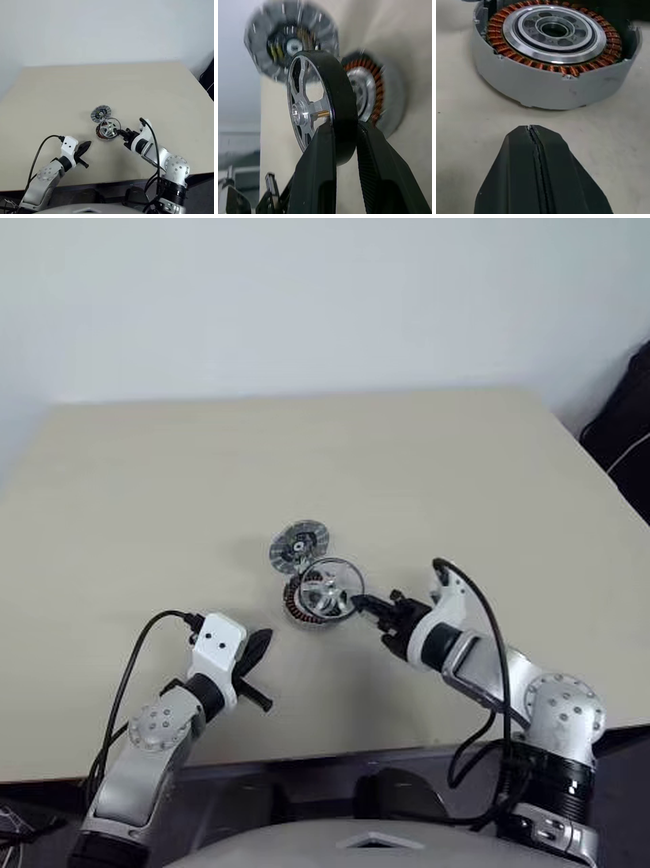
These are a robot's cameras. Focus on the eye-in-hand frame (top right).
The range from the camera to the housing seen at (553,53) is 149 mm.
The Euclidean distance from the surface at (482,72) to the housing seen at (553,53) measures 40 mm.
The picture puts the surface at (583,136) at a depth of 143 mm.
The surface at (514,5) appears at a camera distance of 182 mm.
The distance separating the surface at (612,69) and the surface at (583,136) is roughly 35 mm.
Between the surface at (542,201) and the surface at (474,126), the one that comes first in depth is the surface at (542,201).
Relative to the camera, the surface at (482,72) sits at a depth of 152 mm.
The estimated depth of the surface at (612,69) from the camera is 139 mm.
